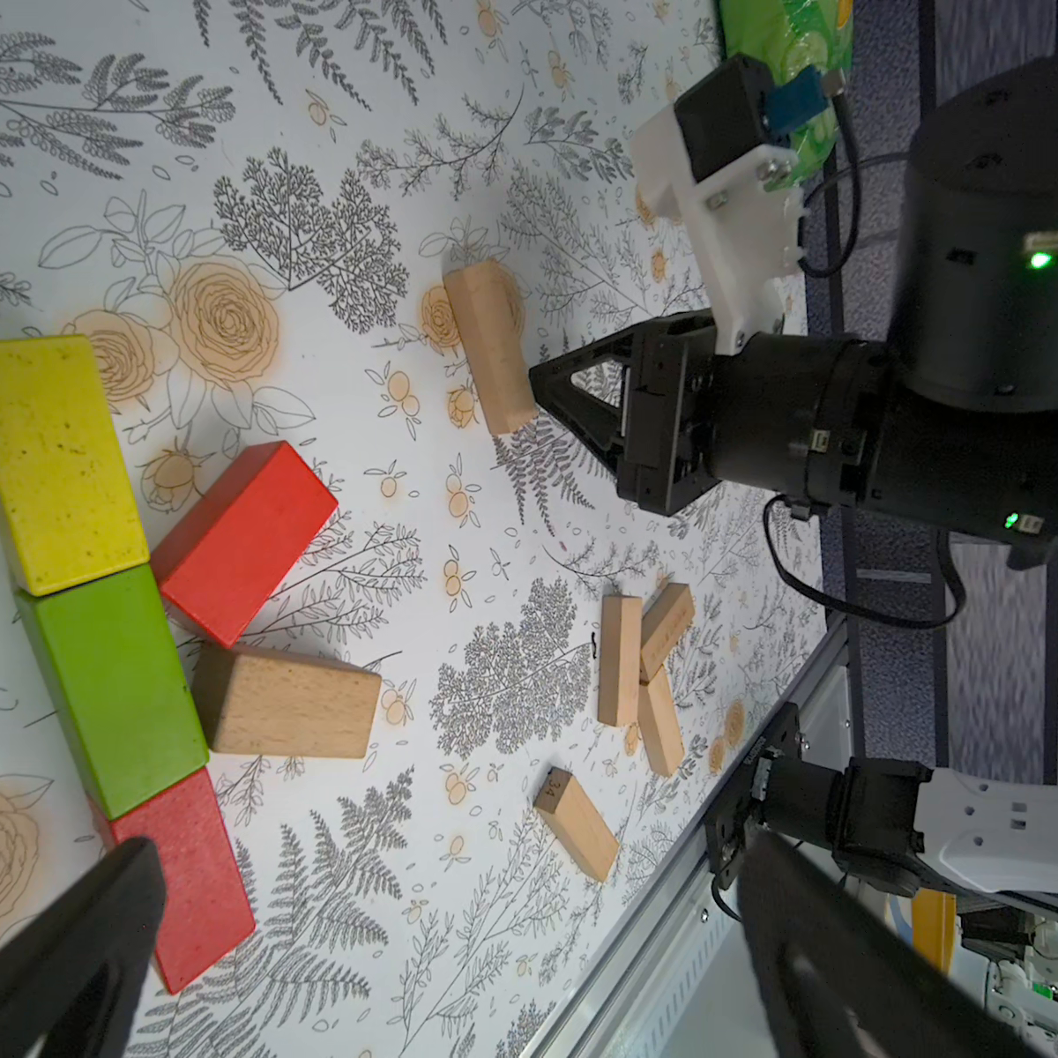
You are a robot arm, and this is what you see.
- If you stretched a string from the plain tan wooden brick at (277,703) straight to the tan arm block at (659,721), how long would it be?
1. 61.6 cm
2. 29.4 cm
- 2. 29.4 cm
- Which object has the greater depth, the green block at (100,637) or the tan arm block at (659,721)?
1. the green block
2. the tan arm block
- 2. the tan arm block
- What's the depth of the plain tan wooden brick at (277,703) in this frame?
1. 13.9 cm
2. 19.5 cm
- 2. 19.5 cm
